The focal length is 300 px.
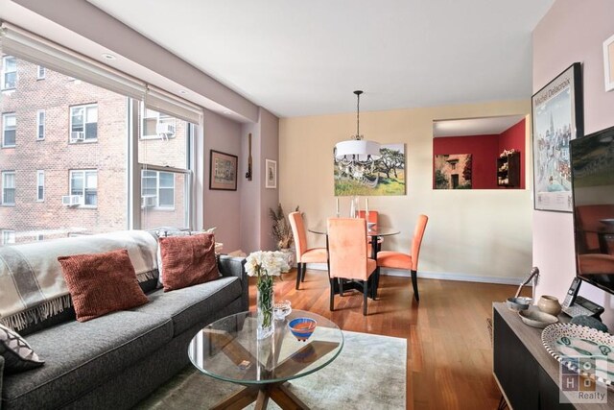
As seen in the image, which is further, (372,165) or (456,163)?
(456,163)

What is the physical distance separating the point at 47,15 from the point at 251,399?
2564 millimetres

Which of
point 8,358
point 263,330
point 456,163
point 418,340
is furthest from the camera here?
point 456,163

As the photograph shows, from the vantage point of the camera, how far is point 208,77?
133 inches

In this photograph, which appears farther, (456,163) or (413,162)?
(456,163)

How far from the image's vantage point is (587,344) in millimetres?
1184

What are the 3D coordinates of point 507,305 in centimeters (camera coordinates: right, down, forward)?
(116, 58, 174)

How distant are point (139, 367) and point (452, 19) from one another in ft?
10.1

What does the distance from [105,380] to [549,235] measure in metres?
2.79

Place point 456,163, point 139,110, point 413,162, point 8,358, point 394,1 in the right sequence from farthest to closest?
point 456,163 > point 413,162 > point 139,110 > point 394,1 > point 8,358

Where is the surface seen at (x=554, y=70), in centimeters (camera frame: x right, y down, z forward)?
(164, -89, 199)

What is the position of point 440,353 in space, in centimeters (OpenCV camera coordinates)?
(101, 113, 227)

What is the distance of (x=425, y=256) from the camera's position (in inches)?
174

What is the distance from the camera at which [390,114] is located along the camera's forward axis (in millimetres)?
4523

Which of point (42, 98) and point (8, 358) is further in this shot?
point (42, 98)

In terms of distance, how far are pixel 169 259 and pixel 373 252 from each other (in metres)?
2.12

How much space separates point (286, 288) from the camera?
3.83 meters

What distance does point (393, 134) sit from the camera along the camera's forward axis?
451 centimetres

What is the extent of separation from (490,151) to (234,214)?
525cm

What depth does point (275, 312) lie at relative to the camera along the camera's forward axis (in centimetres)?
183

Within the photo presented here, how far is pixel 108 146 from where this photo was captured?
2.75 m

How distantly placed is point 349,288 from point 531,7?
299 centimetres

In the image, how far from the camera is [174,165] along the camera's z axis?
140 inches
